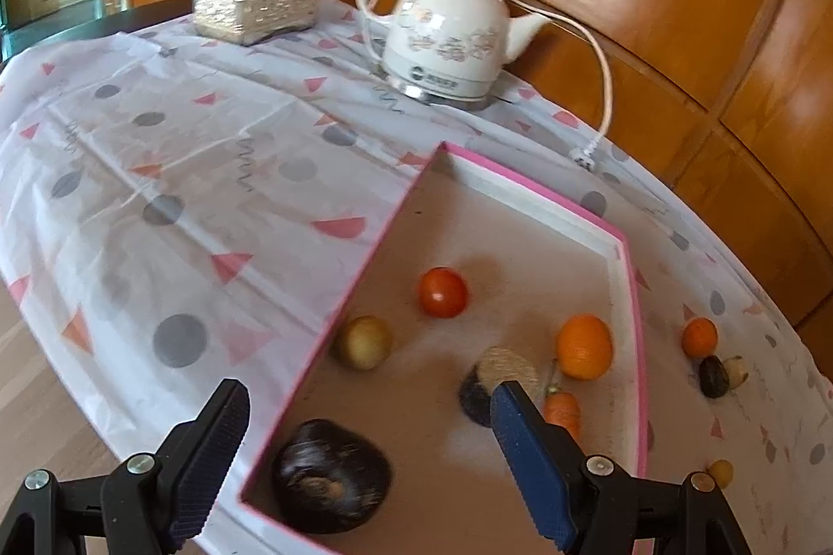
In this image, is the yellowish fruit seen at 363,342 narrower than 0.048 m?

Yes.

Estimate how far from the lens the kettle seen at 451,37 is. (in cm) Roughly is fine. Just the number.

37

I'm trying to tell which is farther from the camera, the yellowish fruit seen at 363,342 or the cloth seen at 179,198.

cloth

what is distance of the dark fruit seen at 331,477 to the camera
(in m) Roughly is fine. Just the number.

0.13

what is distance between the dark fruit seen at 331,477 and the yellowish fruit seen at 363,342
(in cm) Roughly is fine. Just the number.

7

